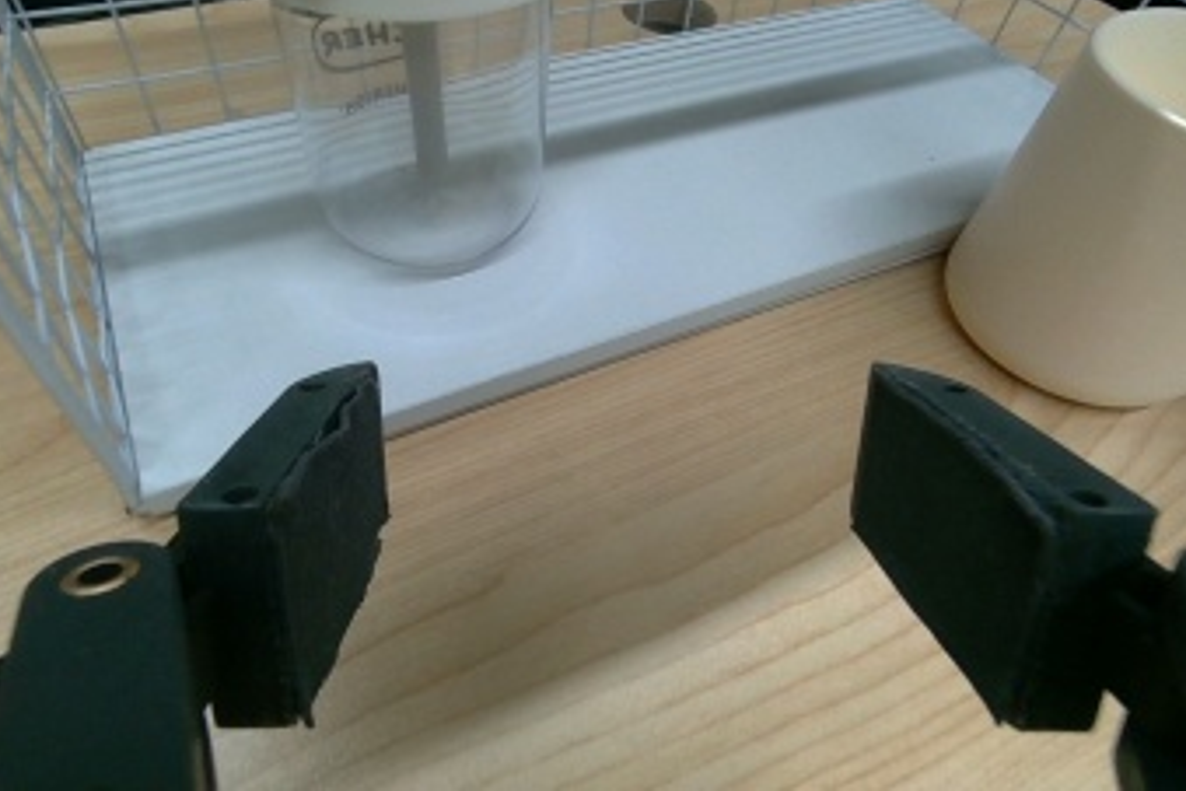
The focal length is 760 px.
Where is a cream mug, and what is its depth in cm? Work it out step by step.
Pixel: (1121, 250)
Endpoints: (1116, 19), (1116, 404)
Size in the image = 404 - 19 = 385 px
Actual size ≈ 11.1 cm
Distance from the camera = focal length · actual size / size in the image = 760 · 11.1 / 385 = 21.9 cm
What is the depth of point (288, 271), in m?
0.235
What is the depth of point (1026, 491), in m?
0.071
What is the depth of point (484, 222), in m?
0.222
